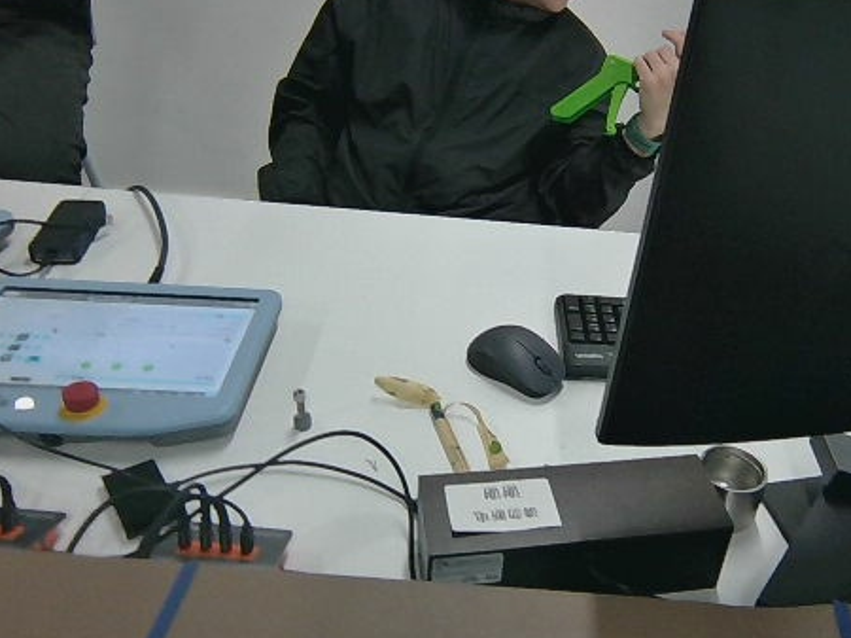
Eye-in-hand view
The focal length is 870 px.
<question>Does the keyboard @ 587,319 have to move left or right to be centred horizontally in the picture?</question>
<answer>left</answer>
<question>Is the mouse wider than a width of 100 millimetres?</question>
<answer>No</answer>
